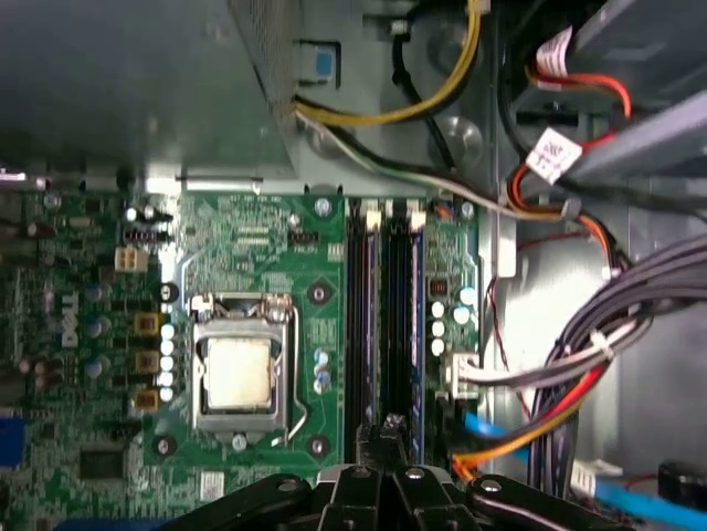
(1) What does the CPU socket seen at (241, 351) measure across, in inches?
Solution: roughly 1.8 inches
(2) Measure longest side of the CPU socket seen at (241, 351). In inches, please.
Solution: About 2.7 inches, I think.
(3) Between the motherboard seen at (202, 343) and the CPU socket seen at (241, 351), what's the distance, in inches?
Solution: They're about 0.7 inches apart.
